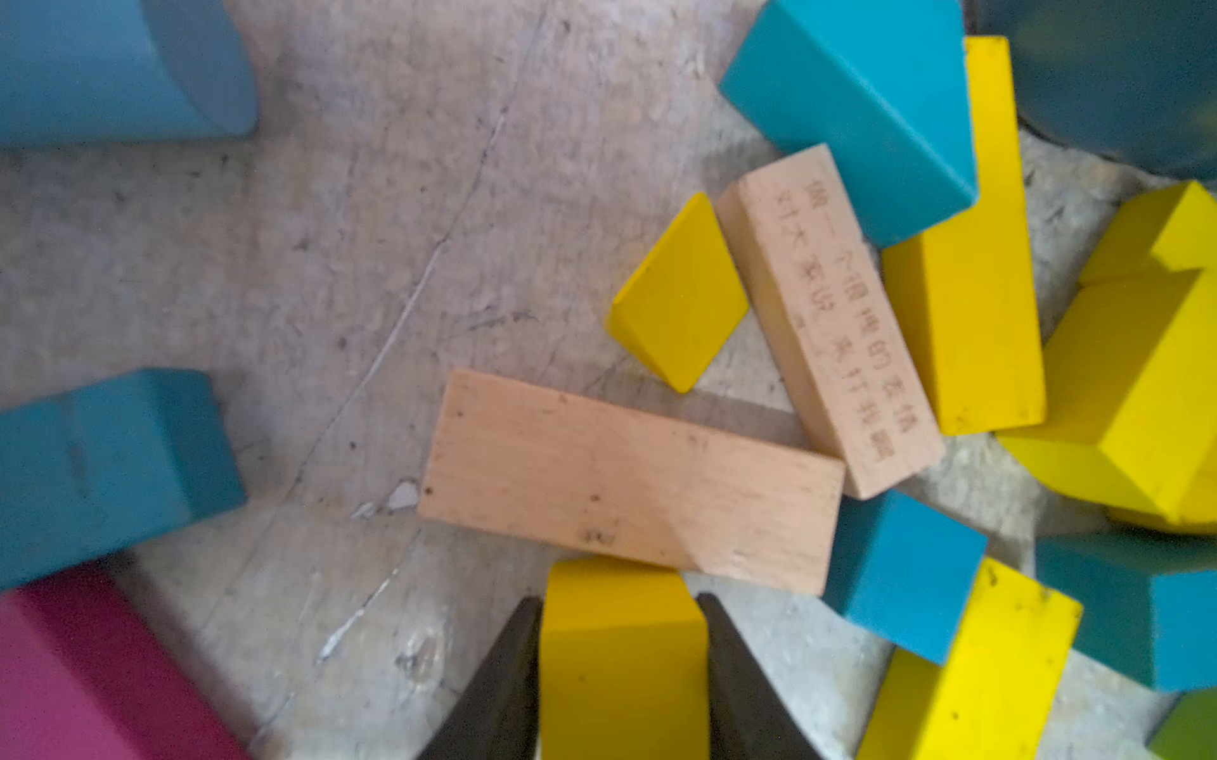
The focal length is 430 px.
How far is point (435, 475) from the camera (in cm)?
8.6
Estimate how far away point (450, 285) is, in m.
0.101
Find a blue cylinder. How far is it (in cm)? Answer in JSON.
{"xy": [111, 69], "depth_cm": 7.1}
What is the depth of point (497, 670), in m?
0.071
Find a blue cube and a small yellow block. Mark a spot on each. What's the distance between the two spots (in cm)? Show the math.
Blue cube: at (906, 555), depth: about 9.8 cm
Small yellow block: at (678, 310), depth: about 9.0 cm
Gap in the image plane: about 7.5 cm
Depth gap = 9.8 - 9.0 = 0.8 cm
Distance = sqrt(gap in the image plane^2 + depth gap^2) = sqrt(7.5^2 + 0.8^2) = 7.5 cm
